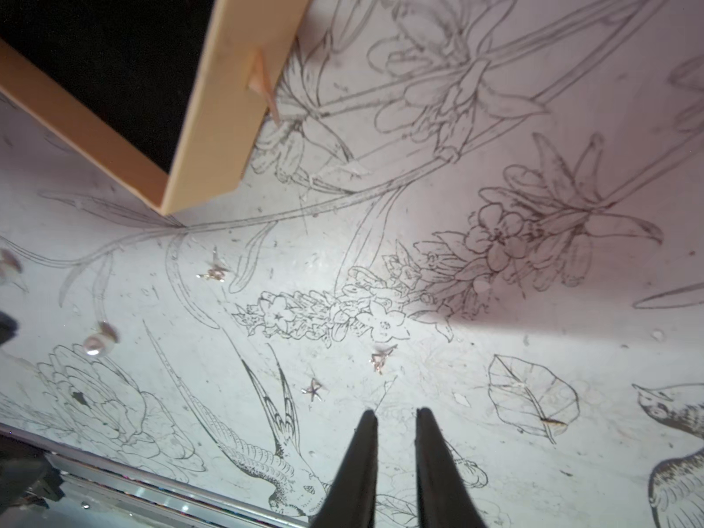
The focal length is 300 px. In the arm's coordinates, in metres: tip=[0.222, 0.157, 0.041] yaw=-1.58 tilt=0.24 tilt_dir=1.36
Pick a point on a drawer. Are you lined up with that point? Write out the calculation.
Drawer: pixel (251, 28)
Going straight down, the gripper lands at: (417, 349)
Offset right in the image ≈ -0.039 m
Offset up in the image ≈ 0.103 m
Image right, in the arm's axes = (cos(yaw), sin(yaw)) = (cos(-1.58), sin(-1.58)) = (-0.009, -1.000)
Image up, in the arm's axes = (-sin(yaw), cos(yaw)) = (1.000, -0.009)
Move = offset right * image right + offset up * image up = -0.039 * (-0.009, -1.000) + 0.103 * (1.000, -0.009) = (0.103, 0.038) m
Target = tip + move = (0.222, 0.157) + (0.103, 0.038) = (0.325, 0.195) m
Distance to move = sqrt(0.103^2 + 0.038^2) = 0.110 m
Lined up (within 0.02 m)? 0.110 >= 0.02, so no
